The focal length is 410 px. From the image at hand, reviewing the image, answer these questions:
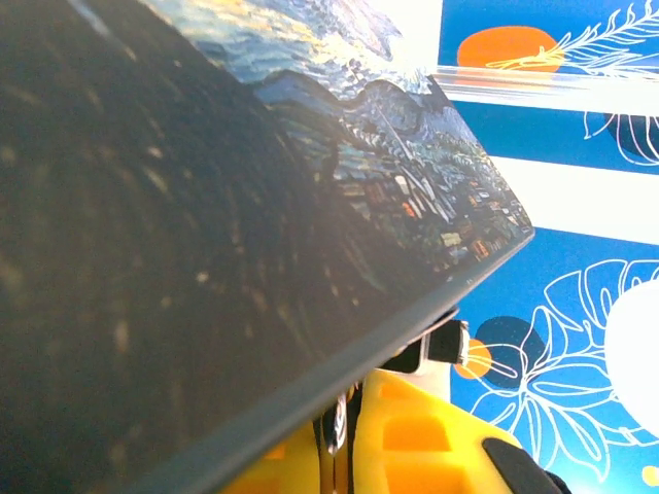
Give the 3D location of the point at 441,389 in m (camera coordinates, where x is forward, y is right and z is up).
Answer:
(0.217, 0.060, -0.077)

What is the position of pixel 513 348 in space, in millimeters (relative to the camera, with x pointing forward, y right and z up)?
(631, 287, -160)

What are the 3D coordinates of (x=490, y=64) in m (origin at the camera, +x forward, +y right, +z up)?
(0.670, 0.268, 0.304)

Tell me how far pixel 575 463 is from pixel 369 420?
2.253ft

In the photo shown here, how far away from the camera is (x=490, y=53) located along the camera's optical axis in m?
0.65

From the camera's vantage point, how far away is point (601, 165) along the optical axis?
656mm

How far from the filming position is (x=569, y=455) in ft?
1.93

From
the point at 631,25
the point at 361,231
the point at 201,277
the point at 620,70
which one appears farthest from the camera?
the point at 620,70

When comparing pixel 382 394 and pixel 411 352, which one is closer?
pixel 382 394

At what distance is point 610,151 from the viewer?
65.7cm

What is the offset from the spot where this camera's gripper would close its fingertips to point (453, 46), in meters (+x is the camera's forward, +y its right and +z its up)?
(0.553, 0.197, 0.356)

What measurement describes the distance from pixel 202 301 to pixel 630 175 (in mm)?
788

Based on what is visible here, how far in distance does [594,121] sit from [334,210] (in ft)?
2.54

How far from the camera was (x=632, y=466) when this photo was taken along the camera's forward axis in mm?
571

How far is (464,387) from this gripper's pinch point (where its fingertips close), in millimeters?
609

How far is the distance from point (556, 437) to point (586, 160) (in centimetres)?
44.1

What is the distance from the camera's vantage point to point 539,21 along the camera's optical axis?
1.837ft

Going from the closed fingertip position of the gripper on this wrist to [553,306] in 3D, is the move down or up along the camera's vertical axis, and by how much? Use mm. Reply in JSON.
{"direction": "down", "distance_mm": 59}

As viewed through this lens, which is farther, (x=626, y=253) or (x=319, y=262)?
(x=626, y=253)

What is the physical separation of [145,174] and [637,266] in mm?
758

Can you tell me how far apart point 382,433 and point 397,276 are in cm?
2.7

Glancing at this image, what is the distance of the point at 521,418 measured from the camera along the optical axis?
60.9 cm

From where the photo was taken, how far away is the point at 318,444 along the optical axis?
6.2cm

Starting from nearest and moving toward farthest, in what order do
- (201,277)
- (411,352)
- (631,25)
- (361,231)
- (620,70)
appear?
(201,277) → (361,231) → (411,352) → (631,25) → (620,70)

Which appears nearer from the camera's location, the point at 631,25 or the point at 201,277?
the point at 201,277

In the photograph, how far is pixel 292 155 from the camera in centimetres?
6.8

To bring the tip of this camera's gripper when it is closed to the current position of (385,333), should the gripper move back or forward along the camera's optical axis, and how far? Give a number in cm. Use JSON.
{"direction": "back", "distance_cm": 3.1}
